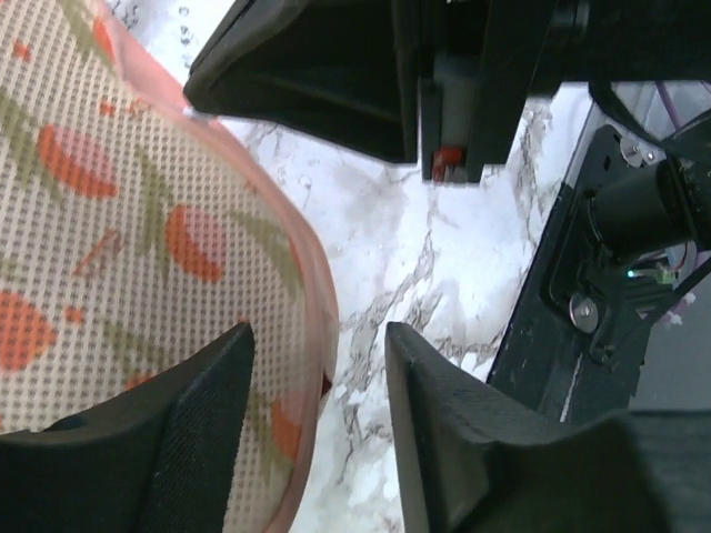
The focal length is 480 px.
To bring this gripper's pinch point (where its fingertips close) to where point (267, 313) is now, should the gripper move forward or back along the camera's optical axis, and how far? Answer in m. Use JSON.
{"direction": "forward", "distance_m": 0.023}

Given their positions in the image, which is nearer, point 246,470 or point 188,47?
point 246,470

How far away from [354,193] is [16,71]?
0.575 feet

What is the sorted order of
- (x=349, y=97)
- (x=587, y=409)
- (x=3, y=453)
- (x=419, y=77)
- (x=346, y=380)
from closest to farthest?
(x=3, y=453) < (x=419, y=77) < (x=349, y=97) < (x=346, y=380) < (x=587, y=409)

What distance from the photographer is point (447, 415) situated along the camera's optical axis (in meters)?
0.077

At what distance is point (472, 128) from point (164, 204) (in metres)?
0.112

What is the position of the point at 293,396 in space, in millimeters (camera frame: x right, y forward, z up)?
(-23, 174, -48)

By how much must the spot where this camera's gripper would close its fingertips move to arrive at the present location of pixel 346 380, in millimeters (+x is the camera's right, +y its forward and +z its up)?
(6, 108, -40)

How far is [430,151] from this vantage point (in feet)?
0.417

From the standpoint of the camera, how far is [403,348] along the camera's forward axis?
11.9 centimetres

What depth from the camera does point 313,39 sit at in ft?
0.405

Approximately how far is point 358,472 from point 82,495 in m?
0.215

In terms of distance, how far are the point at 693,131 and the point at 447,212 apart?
0.508ft

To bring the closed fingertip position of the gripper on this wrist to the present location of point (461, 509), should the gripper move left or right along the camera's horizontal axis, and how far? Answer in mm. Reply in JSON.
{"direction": "right", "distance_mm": 26}

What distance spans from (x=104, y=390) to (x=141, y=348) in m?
0.016

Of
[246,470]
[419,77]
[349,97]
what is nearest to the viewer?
[419,77]

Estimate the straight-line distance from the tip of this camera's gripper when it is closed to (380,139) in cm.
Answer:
6.3

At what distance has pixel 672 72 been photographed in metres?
0.100

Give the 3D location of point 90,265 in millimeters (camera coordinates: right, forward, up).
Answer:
(-85, 152, 0)

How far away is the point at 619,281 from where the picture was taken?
1.255 ft

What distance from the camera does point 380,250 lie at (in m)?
0.288

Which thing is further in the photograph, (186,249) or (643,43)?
(186,249)

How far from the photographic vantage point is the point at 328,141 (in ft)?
0.512

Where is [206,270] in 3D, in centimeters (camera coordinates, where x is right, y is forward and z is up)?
(-5.3, 16.9, -0.1)

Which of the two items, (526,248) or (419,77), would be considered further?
(526,248)

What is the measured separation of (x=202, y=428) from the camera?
0.091 metres

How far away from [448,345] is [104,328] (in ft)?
0.661
